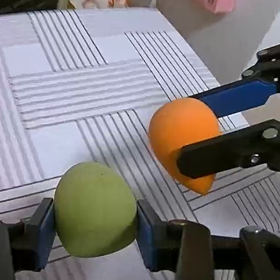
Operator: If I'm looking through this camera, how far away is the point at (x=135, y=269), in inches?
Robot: Approximately 11 in.
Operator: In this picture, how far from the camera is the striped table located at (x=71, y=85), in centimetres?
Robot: Maybe 37 cm.
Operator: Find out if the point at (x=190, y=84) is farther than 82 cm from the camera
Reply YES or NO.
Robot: NO
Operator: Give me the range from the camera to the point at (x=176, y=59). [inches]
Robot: I'd estimate 18 in.
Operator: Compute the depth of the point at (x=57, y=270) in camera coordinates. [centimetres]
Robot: 25 cm from the camera.
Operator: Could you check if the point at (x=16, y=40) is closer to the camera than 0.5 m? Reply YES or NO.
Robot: YES
